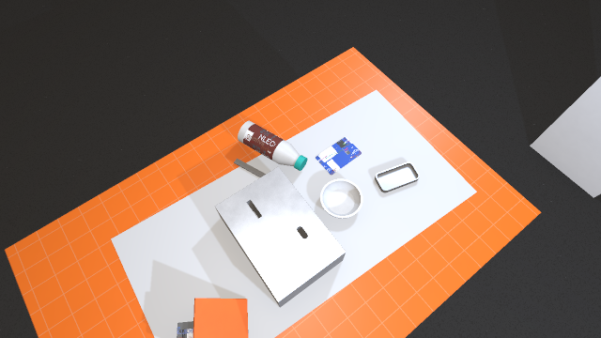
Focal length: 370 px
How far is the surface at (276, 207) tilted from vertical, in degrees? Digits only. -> 90
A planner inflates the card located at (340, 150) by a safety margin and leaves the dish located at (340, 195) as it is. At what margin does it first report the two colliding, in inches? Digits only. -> 1.0
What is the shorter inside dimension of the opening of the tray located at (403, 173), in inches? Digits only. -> 1.5
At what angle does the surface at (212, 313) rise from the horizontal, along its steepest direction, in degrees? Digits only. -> 36
